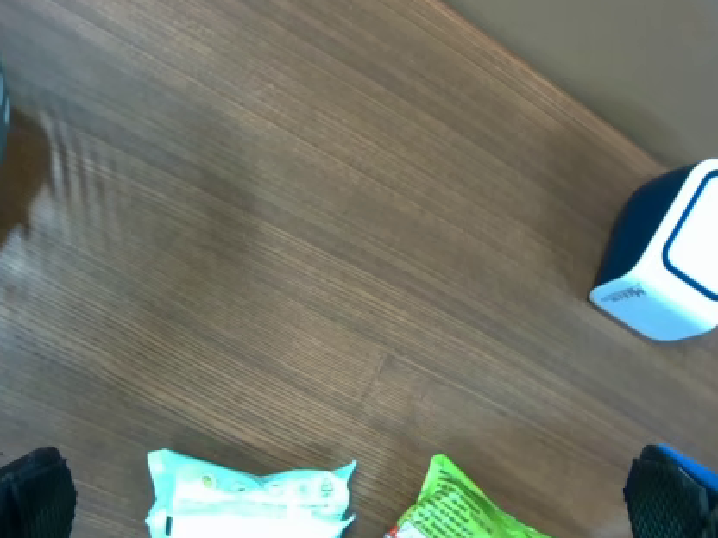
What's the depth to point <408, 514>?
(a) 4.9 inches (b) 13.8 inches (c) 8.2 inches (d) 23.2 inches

(b) 13.8 inches

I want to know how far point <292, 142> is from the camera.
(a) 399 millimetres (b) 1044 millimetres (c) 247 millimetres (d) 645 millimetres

(a) 399 millimetres

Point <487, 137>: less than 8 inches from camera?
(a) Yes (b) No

(b) No

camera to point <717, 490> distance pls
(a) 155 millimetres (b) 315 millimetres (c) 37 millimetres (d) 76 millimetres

(d) 76 millimetres

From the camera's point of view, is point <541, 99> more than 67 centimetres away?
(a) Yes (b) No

(b) No

